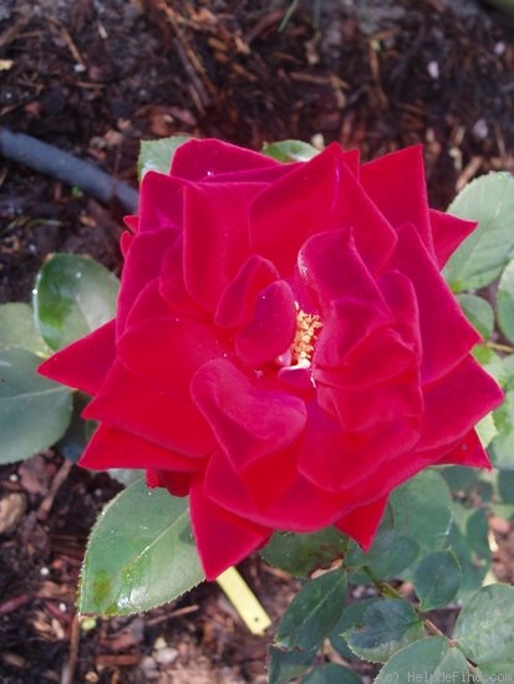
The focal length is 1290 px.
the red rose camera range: 11.9 inches
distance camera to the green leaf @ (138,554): 13.5 inches
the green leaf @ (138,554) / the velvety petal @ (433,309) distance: 4.2 inches
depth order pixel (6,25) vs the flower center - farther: pixel (6,25)
